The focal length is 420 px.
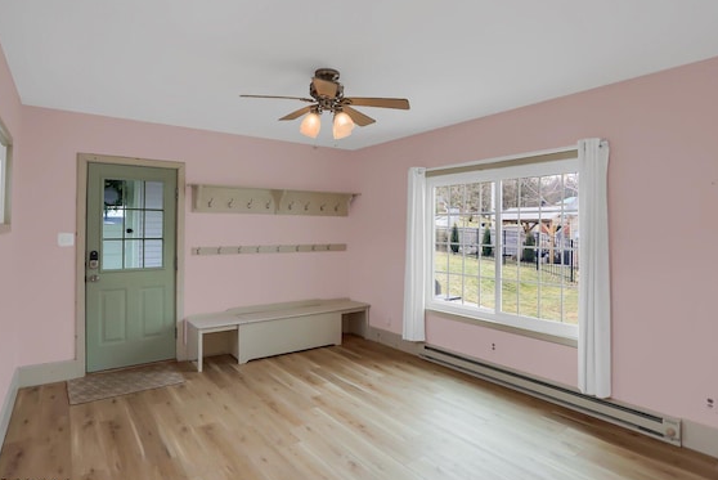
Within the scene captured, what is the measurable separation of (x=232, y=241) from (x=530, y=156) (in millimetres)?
3326

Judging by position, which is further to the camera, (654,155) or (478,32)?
(654,155)

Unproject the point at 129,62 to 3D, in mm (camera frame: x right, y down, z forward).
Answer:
(-1514, -1174, 2787)

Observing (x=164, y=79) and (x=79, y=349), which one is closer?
(x=164, y=79)

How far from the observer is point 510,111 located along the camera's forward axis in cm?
375

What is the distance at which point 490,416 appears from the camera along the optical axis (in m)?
3.21

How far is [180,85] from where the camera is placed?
10.5 feet

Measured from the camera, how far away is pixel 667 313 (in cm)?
279

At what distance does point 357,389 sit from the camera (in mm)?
3771

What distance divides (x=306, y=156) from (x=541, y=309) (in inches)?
133

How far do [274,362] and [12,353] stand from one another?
7.21 feet

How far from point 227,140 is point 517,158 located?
317cm

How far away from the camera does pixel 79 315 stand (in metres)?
4.02

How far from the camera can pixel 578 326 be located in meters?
3.22

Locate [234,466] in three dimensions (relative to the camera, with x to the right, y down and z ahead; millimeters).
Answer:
(-753, 1379, 2574)

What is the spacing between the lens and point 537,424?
307 cm

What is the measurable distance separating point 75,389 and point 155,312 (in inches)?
38.0

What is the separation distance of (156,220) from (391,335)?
2955mm

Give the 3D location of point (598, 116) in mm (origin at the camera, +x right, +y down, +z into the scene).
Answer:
(1846, -950, 3129)

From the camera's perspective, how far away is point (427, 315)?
4.61m

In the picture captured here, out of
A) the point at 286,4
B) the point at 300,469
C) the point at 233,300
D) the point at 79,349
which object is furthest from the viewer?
the point at 233,300

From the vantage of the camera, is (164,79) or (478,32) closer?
(478,32)

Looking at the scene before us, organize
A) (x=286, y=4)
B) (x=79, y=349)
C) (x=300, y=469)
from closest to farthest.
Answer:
1. (x=286, y=4)
2. (x=300, y=469)
3. (x=79, y=349)
